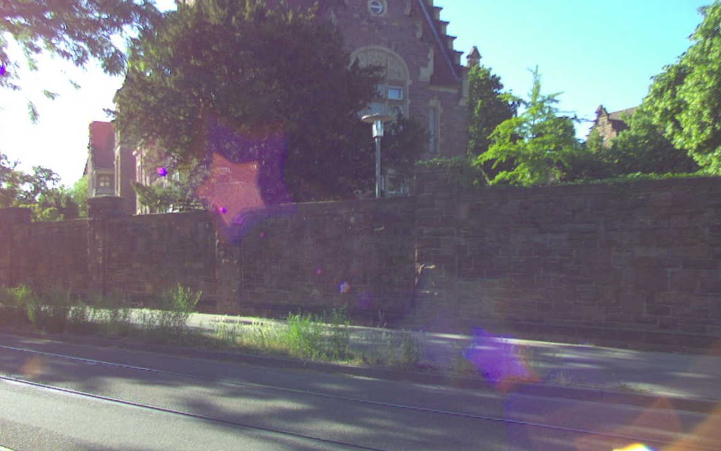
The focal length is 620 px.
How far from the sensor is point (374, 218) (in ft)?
37.3

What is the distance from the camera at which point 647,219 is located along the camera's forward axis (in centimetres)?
916

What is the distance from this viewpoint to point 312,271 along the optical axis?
39.6ft

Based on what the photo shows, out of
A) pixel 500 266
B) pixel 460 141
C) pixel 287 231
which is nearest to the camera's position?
pixel 500 266

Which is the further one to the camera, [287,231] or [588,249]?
[287,231]

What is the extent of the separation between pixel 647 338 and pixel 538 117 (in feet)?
130

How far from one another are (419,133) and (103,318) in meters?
12.4

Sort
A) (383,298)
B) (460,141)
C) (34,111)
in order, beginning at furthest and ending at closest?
(460,141)
(34,111)
(383,298)

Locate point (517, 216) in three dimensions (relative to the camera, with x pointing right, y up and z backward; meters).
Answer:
(2.39, 0.13, -10.06)

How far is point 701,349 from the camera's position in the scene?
8.73 metres

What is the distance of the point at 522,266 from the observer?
10.0m

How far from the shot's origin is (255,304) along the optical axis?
42.0 feet

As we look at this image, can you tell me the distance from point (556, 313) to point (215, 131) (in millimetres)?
11597

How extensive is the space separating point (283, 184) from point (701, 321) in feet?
40.8

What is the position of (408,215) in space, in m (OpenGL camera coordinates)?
(0.80, 0.16, -11.01)

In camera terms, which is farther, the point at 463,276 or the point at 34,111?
the point at 34,111

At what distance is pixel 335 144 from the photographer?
70.5ft

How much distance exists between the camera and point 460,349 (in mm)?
8900

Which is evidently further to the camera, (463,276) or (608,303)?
(463,276)

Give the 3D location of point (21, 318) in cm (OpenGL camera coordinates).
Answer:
(-685, -182, -1183)

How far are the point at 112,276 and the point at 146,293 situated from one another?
1452 mm

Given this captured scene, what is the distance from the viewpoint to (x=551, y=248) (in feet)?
32.1

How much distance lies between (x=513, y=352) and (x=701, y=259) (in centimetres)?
272
